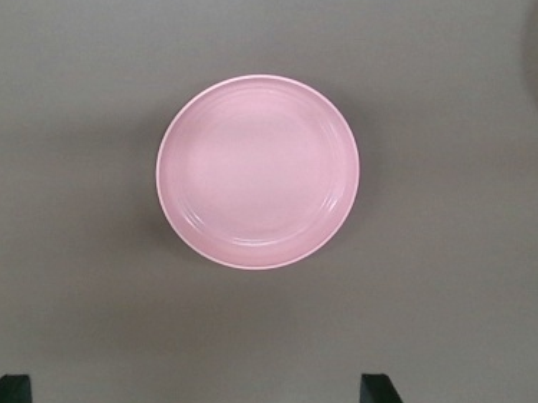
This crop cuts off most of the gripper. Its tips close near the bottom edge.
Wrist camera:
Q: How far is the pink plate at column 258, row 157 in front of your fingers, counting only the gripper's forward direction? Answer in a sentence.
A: In the gripper's forward direction, the gap from the tips to the pink plate measures 40.3 cm.
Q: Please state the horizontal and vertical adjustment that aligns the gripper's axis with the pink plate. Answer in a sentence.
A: In the plane normal to the approach direction, the tool must move to align with the pink plate by 3.6 cm right and 4.7 cm up.
